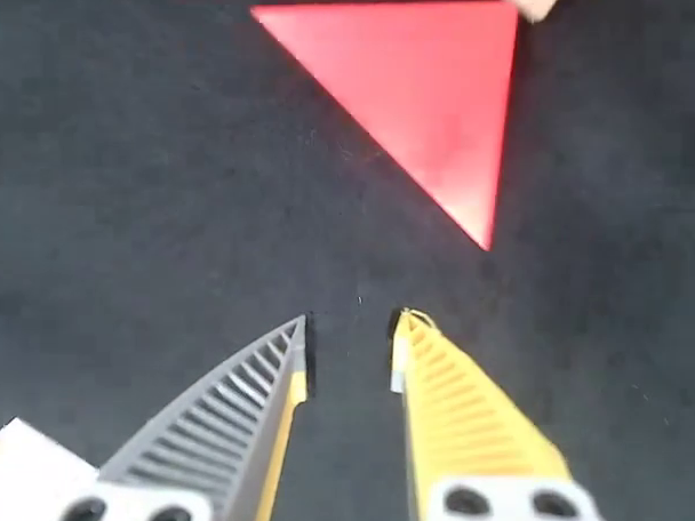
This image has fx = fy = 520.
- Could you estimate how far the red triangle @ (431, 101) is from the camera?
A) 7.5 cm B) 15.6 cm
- B)
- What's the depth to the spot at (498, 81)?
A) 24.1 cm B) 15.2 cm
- B)
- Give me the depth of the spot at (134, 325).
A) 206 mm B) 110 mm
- A)
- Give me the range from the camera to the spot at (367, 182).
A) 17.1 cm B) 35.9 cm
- A)
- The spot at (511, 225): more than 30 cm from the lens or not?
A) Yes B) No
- B)
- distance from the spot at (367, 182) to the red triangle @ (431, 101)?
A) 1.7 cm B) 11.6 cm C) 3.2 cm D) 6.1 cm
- C)
